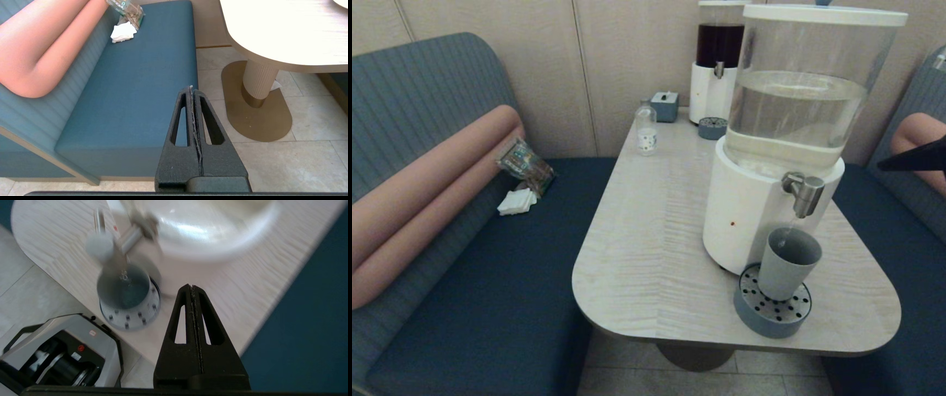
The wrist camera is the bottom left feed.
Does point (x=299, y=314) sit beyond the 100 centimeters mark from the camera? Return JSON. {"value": false}
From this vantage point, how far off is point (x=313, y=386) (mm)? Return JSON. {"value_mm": 712}
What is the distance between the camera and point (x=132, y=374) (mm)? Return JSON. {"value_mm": 1044}
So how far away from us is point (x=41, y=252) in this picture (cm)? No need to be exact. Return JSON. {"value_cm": 40}
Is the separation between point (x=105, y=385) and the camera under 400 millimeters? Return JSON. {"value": false}
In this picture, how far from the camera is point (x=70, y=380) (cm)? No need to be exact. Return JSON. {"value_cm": 82}
